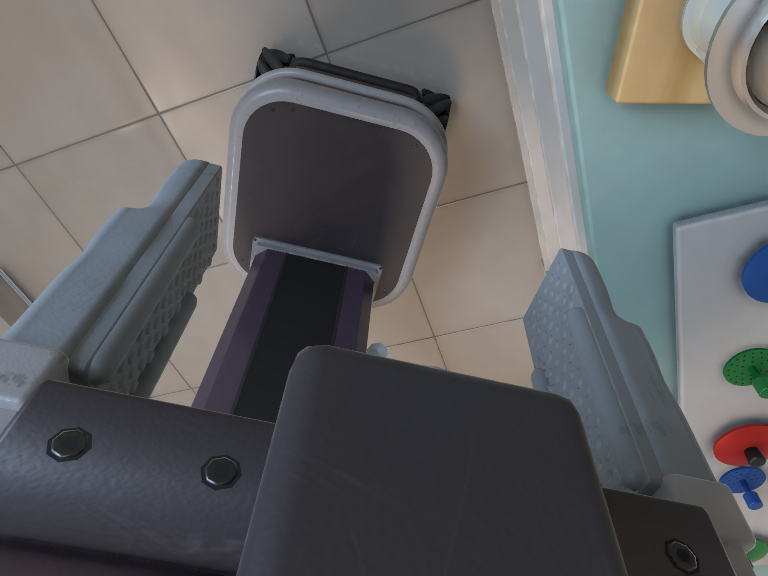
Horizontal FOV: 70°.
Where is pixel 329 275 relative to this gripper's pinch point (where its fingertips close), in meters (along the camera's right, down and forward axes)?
(-0.107, -0.013, 0.908)

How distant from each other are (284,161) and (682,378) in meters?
0.750

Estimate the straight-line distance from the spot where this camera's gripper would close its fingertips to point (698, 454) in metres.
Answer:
0.091

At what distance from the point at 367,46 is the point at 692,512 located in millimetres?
1145

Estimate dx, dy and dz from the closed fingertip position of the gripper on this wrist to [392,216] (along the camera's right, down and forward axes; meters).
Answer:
(0.016, -0.126, 0.891)

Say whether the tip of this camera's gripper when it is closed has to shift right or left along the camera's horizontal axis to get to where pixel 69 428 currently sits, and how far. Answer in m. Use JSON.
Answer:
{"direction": "left", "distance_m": 0.038}

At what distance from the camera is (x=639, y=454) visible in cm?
9.9

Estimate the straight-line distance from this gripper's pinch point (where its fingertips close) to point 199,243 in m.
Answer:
0.051

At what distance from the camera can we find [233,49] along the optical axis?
1.114 metres

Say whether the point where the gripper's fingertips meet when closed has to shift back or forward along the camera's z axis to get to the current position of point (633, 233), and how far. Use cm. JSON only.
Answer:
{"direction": "forward", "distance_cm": 23.3}

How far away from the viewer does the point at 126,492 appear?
6.1 centimetres

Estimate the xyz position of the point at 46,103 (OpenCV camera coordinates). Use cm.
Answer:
(-74.4, -40.7, 120.3)

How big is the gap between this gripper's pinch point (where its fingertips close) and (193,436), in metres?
0.097

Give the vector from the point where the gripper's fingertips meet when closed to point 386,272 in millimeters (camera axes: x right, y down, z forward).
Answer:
(5, -21, 971)

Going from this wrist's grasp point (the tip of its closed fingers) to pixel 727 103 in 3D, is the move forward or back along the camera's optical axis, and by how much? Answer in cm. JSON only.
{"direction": "forward", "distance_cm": 7.9}

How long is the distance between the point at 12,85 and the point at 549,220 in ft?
3.843

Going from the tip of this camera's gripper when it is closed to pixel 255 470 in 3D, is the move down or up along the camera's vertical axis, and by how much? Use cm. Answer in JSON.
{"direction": "down", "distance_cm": 3.4}

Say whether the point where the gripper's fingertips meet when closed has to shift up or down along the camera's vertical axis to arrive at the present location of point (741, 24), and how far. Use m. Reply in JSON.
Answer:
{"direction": "up", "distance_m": 0.094}

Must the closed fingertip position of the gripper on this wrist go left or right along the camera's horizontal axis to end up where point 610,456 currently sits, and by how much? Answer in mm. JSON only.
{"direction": "right", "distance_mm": 44}

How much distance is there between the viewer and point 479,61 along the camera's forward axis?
1.103 metres
